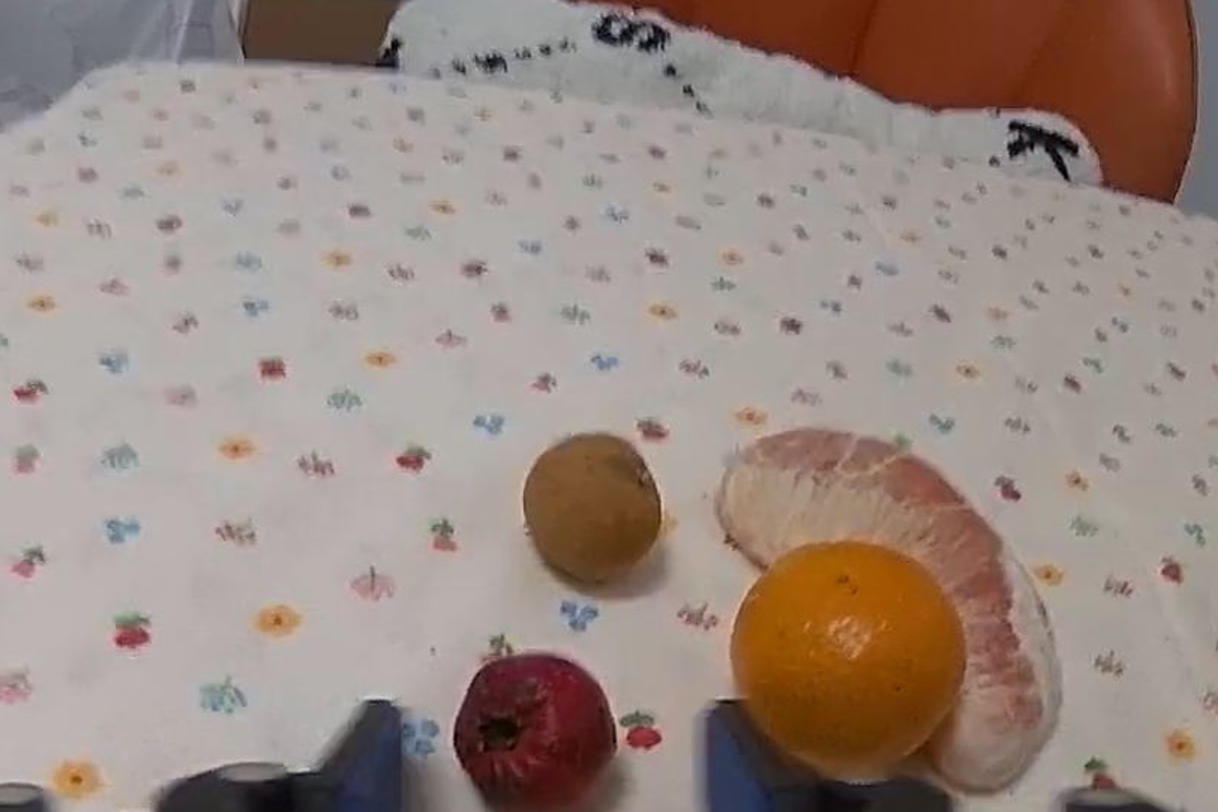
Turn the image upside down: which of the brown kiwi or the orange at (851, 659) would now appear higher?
the orange

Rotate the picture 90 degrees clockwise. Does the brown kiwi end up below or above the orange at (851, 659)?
above

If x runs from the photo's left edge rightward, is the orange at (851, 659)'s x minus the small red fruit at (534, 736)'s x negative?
no

